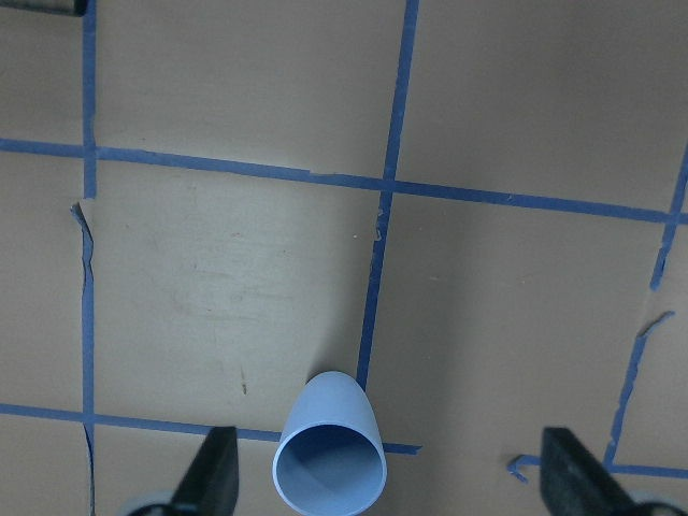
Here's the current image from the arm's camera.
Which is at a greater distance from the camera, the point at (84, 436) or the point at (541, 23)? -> The point at (84, 436)
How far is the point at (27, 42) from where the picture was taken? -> ~38.0 centimeters
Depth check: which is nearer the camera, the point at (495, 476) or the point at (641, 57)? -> The point at (641, 57)
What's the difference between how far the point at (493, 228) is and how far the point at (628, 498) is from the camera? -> ~30.4 centimeters
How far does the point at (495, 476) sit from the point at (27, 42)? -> ~54.2 centimeters
